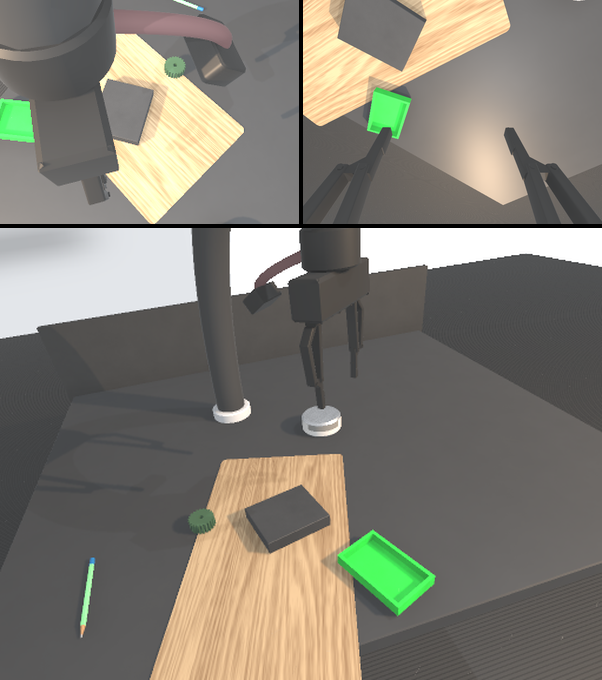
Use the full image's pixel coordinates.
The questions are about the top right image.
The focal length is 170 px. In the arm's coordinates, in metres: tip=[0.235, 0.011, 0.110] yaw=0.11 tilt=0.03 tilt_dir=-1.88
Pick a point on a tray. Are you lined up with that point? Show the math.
Tray: pixel (387, 111)
Spot straight below the gripper: (450, 57)
Error right in the picture ≈ -0.136 m
Error up in the picture ≈ -0.123 m
Picture right, in the arm's axes = (cos(yaw), sin(yaw)) = (cos(0.11), sin(0.11)) = (0.994, 0.110)
Picture up, in the arm's axes = (-sin(yaw), cos(yaw)) = (-0.110, 0.994)
Move = error right * picture right + error up * picture up = -0.136 * (0.994, 0.110) + (-0.123) * (-0.110, 0.994) = (-0.122, -0.137) m
Target = tip + move = (0.235, 0.011) + (-0.122, -0.137) = (0.113, -0.126) m
Length of the move = sqrt((-0.122)^2 + (-0.137)^2) = 0.183 m
Lined up (within 0.02 m)? 0.183 >= 0.02, so no
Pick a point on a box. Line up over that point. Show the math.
Box: pixel (381, 29)
Spot straight below the gripper: (450, 57)
Error right in the picture ≈ -0.105 m
Error up in the picture ≈ 0.049 m
Picture right, in the arm's axes = (cos(yaw), sin(yaw)) = (cos(0.11), sin(0.11)) = (0.994, 0.110)
Picture up, in the arm's axes = (-sin(yaw), cos(yaw)) = (-0.110, 0.994)
Move = error right * picture right + error up * picture up = -0.105 * (0.994, 0.110) + 0.049 * (-0.110, 0.994) = (-0.110, 0.037) m
Target = tip + move = (0.235, 0.011) + (-0.110, 0.037) = (0.125, 0.048) m
Length of the move = sqrt((-0.110)^2 + 0.037^2) = 0.116 m
Lined up to begin with (within 0.02 m)? 0.116 >= 0.02, so no
